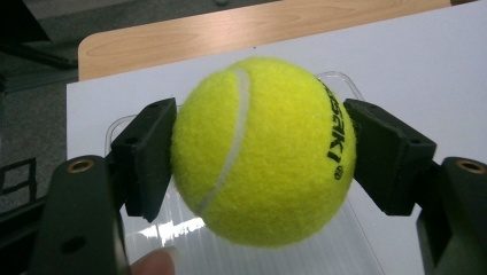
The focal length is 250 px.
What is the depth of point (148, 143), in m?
0.074
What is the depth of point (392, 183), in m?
0.077
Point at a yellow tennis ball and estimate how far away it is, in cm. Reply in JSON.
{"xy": [262, 150], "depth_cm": 5.8}
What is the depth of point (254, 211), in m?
0.063
